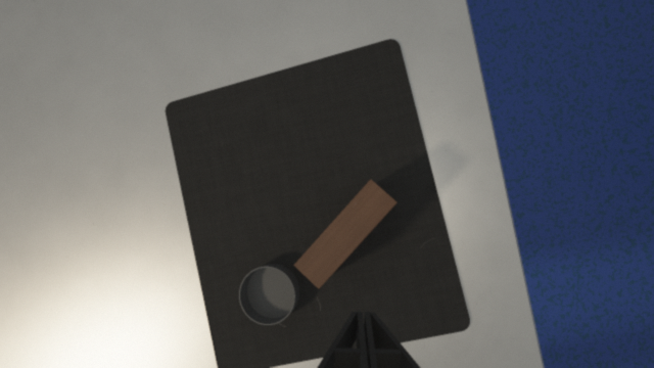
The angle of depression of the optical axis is 81 deg.
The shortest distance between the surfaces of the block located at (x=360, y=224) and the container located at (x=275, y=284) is 2.6 cm.
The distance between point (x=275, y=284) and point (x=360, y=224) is 13.6 cm.
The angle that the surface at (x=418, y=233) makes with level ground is 0 deg.
